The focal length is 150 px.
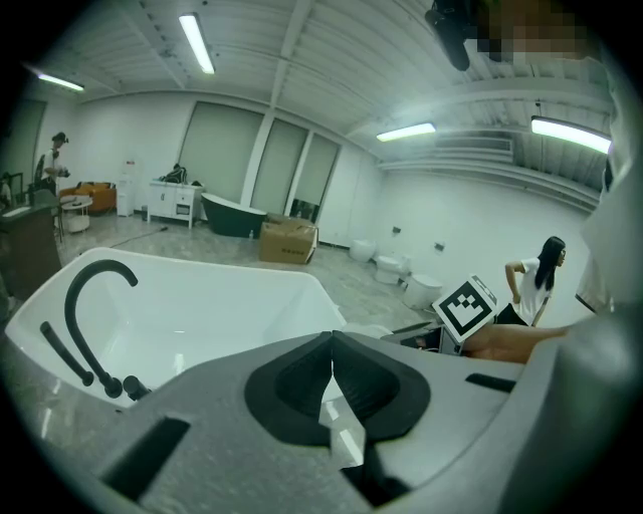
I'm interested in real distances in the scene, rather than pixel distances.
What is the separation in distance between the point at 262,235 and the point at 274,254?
1.090ft

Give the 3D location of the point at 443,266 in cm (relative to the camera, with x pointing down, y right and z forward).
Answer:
(15.2, 212.1, 236.3)

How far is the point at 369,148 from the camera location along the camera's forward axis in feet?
10.27

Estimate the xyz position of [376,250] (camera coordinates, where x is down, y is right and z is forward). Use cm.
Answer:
(-20.3, 130.5, 388.1)

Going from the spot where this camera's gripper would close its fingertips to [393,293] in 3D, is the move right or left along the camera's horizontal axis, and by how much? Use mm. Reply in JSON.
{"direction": "right", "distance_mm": 1158}

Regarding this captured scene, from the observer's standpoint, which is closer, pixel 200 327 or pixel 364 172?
pixel 200 327

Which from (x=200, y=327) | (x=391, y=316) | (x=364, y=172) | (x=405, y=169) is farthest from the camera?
(x=364, y=172)

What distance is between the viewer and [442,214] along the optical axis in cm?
242.8

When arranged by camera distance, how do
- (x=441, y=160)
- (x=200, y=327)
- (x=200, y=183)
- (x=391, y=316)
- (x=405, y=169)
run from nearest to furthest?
1. (x=200, y=327)
2. (x=391, y=316)
3. (x=441, y=160)
4. (x=200, y=183)
5. (x=405, y=169)

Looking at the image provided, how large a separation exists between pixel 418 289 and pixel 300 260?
6.157ft

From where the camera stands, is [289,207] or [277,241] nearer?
[277,241]

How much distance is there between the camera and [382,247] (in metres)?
3.70

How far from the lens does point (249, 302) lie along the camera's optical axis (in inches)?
33.14

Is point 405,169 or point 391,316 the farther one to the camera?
point 405,169

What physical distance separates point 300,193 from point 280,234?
1.79 meters

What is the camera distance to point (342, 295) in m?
1.95

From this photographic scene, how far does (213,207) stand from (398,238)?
380.3 centimetres

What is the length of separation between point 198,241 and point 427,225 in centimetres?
413.8

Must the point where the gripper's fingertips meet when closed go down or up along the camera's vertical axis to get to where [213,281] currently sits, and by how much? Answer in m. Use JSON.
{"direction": "down", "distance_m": 0.076}

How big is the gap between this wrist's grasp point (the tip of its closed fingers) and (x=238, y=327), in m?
1.00

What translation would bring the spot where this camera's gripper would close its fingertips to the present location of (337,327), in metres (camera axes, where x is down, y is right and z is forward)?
(0.268, 0.040, 0.554)

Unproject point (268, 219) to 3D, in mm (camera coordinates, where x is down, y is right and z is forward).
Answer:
(-741, -1098, 2738)

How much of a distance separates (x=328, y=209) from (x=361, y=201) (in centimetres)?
95.1

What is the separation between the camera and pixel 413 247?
2956 mm

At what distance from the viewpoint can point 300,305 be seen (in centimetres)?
92.9

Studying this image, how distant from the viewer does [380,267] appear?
2797 mm

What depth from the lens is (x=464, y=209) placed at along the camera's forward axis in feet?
6.74
